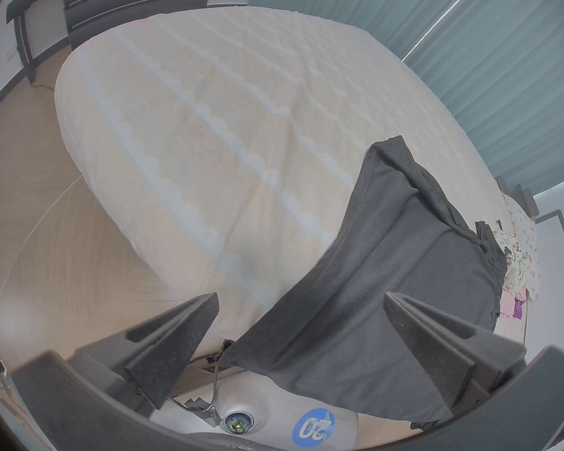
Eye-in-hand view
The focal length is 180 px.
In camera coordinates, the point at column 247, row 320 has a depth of 5.3 inches.
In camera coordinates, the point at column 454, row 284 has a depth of 8.5 inches.
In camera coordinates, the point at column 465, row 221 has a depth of 11.6 inches.
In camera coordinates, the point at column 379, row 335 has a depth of 6.0 inches.
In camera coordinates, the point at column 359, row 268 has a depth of 6.3 inches.
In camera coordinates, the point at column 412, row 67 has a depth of 33.1 inches.
